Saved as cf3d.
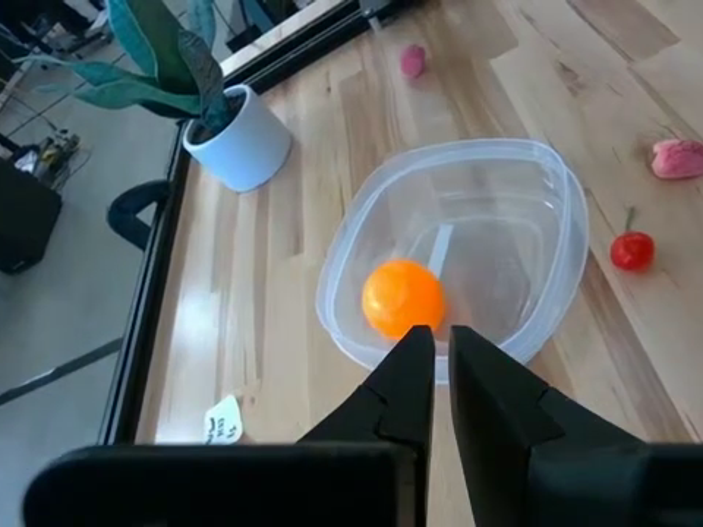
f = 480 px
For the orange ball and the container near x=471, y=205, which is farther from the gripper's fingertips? container
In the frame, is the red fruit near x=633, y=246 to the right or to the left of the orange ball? right
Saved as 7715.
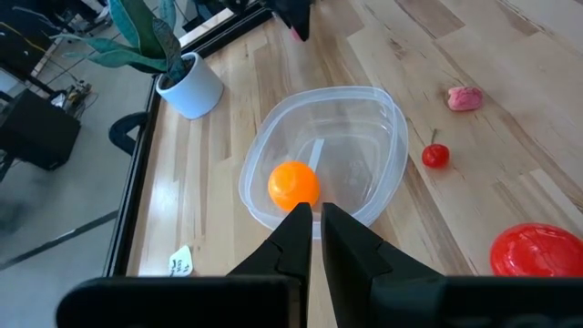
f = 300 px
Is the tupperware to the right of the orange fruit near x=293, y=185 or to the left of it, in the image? right
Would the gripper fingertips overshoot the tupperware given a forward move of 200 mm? Nope.
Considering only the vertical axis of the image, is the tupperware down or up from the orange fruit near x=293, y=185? up
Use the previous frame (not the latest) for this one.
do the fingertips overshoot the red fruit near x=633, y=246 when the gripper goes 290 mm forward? Yep.
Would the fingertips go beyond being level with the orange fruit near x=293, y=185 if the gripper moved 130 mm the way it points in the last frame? Nope.
